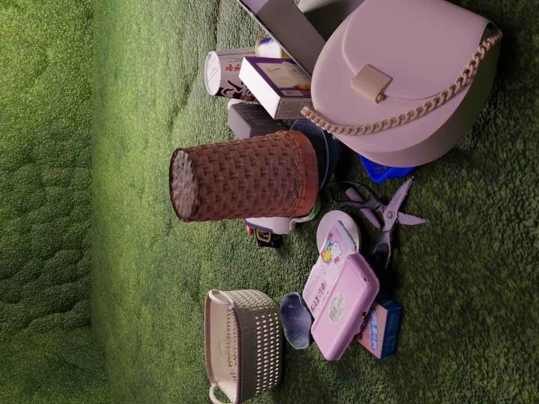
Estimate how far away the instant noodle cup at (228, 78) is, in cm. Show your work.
Edges: (230, 49), (230, 98)
Actual size ≈ 10.0 cm
Apparent size = 98 - 49 = 49 px
Focal length ≈ 540 px
Depth = focal length * actual size / apparent size = 540 * 10.0 / 49 = 110.2 cm
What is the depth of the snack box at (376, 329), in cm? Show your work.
Edges: (397, 302), (372, 353)
Actual size ≈ 9.4 cm
Apparent size = sqrt((397 - 372)^2 + (353 - 302)^2) = 57 px
Depth = focal length * actual size / apparent size = 540 * 9.4 / 57 = 89.1 cm
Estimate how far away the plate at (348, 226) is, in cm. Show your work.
Edges: (316, 234), (360, 234)
Actual size ≈ 7.5 cm
Apparent size = 360 - 316 = 44 px
Depth = focal length * actual size / apparent size = 540 * 7.5 / 44 = 92.0 cm
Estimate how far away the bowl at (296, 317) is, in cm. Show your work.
Edges: (290, 292), (303, 349)
Actual size ≈ 11.0 cm
Apparent size = sqrt((303 - 290)^2 + (349 - 292)^2) = 58 px
Depth = focal length * actual size / apparent size = 540 * 11.0 / 58 = 102.4 cm
